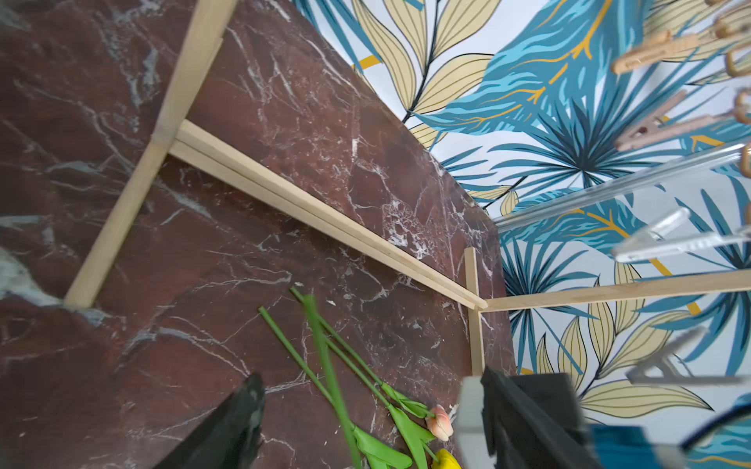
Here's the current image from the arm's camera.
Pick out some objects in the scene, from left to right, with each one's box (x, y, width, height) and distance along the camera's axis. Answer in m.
- wooden rack: [64, 0, 687, 375], 0.208 m
- pink tulip: [425, 405, 29, 37], 0.383 m

